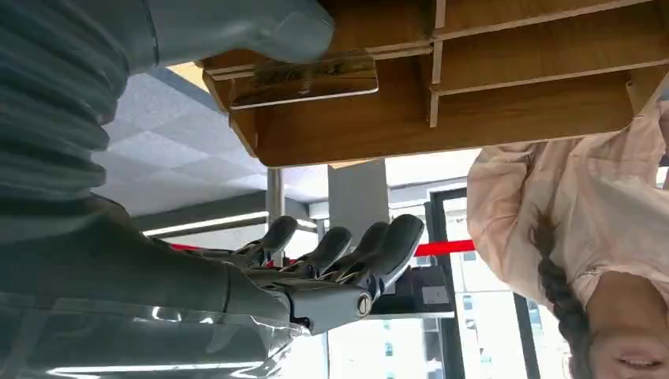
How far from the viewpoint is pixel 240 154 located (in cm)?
270.2

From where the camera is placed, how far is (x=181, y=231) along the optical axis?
3.678 m

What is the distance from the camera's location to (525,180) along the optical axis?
0.780 metres

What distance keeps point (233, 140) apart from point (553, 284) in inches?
86.67

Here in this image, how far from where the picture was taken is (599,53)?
5.75 inches

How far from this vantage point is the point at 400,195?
362.9 centimetres

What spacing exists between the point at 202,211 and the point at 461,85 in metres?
3.895

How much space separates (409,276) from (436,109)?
3.529 ft

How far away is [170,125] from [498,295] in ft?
10.620

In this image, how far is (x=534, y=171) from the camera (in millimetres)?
749

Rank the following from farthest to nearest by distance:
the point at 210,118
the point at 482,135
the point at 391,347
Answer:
1. the point at 391,347
2. the point at 210,118
3. the point at 482,135

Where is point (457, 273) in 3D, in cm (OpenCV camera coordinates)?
(124.9, 82.1, 344.6)

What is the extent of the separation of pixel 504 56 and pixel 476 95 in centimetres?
2.6

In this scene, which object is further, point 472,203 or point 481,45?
point 472,203

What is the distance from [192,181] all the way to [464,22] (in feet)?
11.272

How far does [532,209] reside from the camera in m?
0.742

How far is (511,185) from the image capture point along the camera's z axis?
783 millimetres

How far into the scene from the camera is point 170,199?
12.399ft

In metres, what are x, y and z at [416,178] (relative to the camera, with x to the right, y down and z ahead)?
(0.860, -0.142, 3.566)

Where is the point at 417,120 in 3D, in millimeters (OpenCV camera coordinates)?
(44, -38, 179)

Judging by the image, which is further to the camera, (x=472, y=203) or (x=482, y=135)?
(x=472, y=203)

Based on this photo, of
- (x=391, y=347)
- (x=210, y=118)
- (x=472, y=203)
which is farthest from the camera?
(x=391, y=347)
